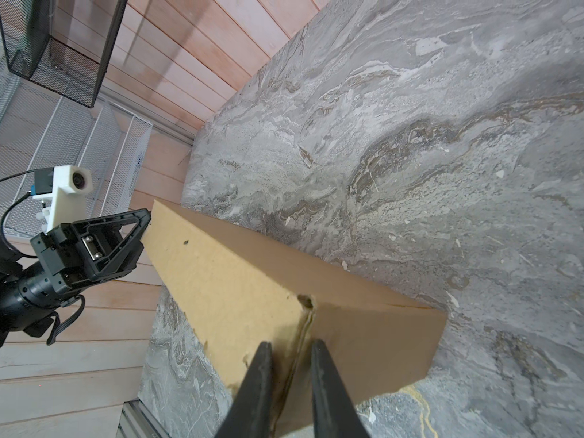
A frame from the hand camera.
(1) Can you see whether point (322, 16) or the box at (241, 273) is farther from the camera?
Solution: point (322, 16)
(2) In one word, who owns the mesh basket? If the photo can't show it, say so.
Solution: Unknown
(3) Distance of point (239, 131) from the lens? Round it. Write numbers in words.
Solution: fifty-six centimetres
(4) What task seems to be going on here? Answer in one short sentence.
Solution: Robot grippers seem to be handling a cardboard box.
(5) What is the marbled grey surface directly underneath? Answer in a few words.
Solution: It is under the brown box.
